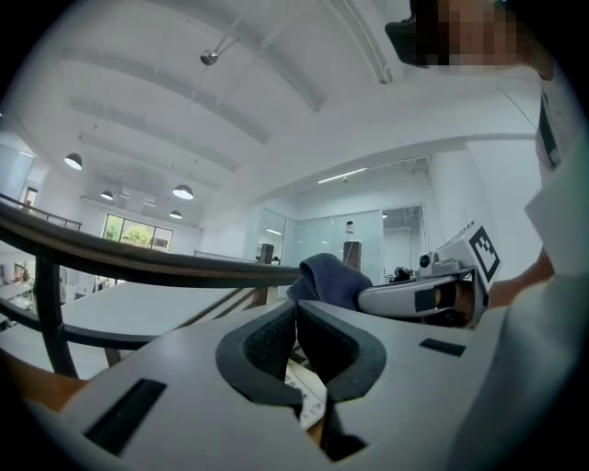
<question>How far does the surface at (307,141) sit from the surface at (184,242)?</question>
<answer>8.10 metres</answer>
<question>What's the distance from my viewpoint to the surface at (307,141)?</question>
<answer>2.22 metres</answer>
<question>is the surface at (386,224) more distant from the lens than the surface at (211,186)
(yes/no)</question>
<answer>yes</answer>
